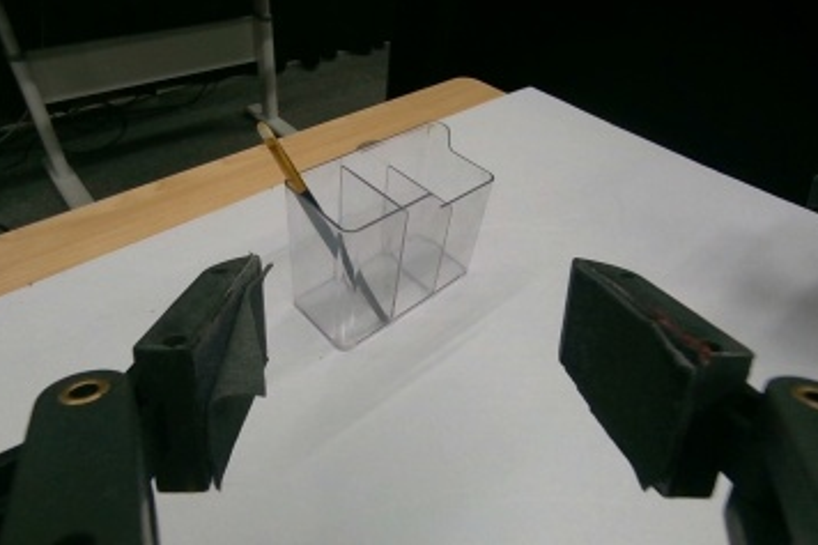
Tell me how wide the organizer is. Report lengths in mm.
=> 146
